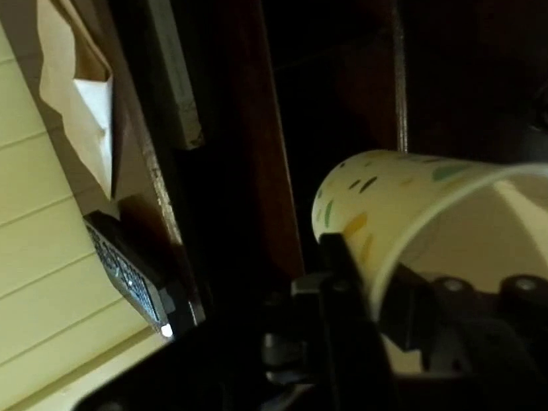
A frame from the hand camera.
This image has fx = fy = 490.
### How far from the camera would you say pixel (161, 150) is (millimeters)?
306

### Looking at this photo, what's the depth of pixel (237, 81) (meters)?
0.407

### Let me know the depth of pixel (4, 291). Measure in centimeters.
54.2

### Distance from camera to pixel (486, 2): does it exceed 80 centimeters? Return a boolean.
false

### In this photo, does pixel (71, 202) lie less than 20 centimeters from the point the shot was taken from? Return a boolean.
false

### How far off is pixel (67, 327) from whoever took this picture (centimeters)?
60.1

